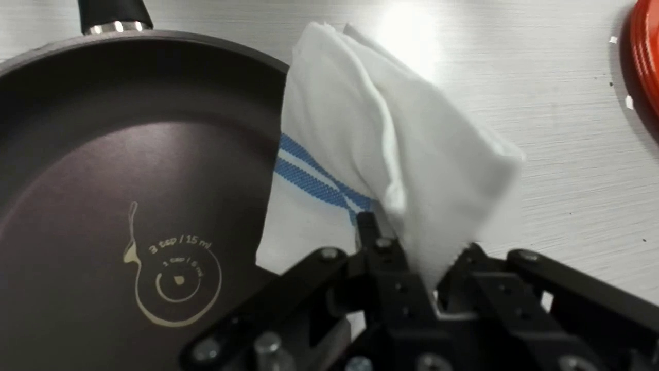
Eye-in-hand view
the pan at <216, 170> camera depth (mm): 294
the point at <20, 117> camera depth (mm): 240
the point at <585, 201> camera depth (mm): 391
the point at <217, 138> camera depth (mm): 296
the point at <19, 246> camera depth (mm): 248
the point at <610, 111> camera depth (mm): 430
